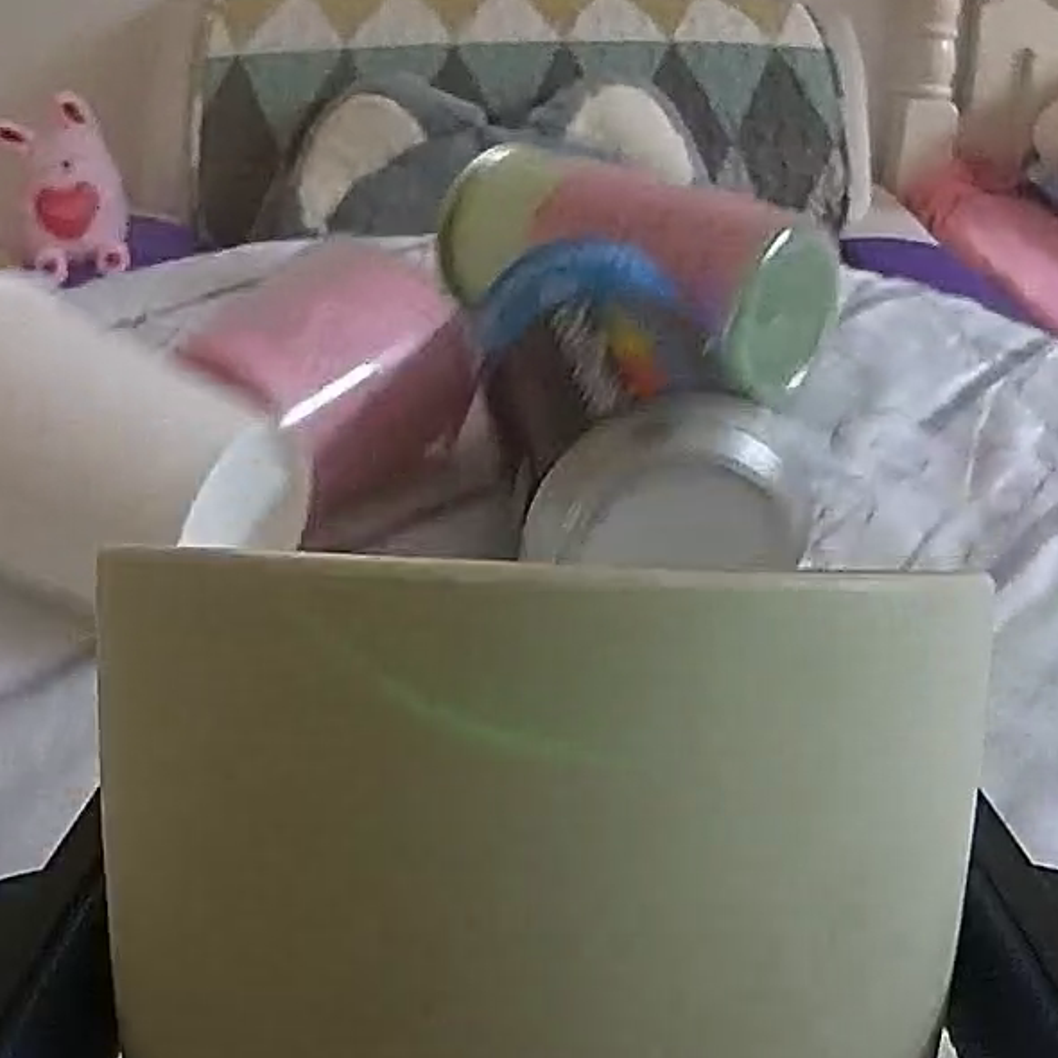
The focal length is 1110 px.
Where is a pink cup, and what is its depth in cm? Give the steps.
Position in the image: (348, 343)
Edge pixels: (269, 276), (431, 460)
Span in the image = sqrt((431 - 269)^2 + (460 - 276)^2) = 245 px
Real span: about 6.6 cm
Depth = focal length * real span / span in the image = 1110 * 6.6 / 245 = 29.9 cm
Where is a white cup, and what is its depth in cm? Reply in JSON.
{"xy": [38, 440], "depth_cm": 21.9}
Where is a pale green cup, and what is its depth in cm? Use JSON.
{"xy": [537, 910], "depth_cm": 6.6}
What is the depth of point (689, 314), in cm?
27.2
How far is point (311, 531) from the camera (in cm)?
27.5
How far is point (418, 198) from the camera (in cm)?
94.2
